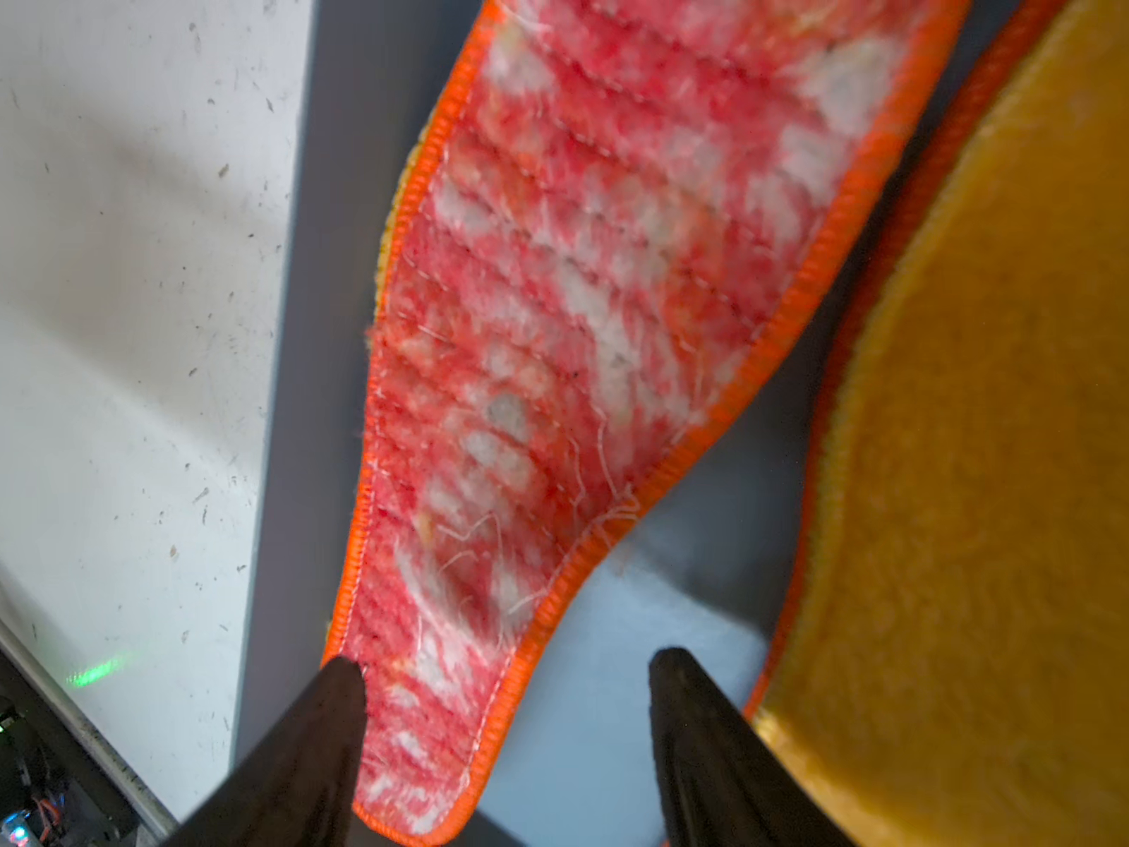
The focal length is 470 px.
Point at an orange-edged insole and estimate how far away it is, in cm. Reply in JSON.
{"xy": [655, 157], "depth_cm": 8.2}
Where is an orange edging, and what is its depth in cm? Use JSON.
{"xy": [900, 219], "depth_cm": 7.9}
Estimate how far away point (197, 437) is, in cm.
17.8
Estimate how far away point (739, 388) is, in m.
0.085
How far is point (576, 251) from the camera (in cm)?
9.0
